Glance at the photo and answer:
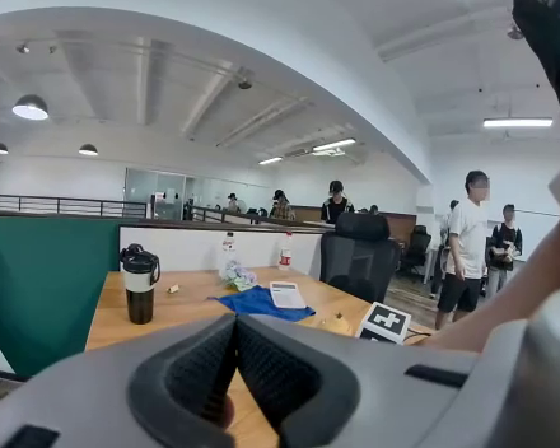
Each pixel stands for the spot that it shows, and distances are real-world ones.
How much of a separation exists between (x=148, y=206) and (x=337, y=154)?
538.4cm

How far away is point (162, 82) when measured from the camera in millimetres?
2754

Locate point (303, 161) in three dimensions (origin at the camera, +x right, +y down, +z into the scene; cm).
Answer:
(73.4, -185.0, 563.8)

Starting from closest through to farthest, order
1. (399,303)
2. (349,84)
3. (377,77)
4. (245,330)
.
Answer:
(245,330)
(349,84)
(377,77)
(399,303)

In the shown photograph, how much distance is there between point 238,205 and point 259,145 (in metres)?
1.881

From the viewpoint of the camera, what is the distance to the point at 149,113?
373.3cm

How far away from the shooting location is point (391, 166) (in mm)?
4536

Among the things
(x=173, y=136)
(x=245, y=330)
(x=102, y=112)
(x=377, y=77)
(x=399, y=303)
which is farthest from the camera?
(x=173, y=136)

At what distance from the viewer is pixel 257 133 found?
15.828 feet

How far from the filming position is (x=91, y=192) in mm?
3669

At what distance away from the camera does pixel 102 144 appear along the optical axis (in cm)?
355.6

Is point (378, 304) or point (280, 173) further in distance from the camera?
point (280, 173)

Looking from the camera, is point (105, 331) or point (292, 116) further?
point (292, 116)

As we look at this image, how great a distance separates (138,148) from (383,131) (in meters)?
5.694

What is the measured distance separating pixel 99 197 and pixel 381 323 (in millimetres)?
6339

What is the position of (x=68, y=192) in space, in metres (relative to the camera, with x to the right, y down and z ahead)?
(-5.702, -0.888, 3.211)

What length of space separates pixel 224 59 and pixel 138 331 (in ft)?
5.086

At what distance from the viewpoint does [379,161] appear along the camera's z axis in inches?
184.90

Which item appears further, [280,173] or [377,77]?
[280,173]

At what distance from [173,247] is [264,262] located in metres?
0.531

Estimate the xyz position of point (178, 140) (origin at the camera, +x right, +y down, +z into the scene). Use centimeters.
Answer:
(-292.6, -255.5, 491.2)

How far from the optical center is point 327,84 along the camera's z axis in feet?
4.675

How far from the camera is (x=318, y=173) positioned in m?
5.383
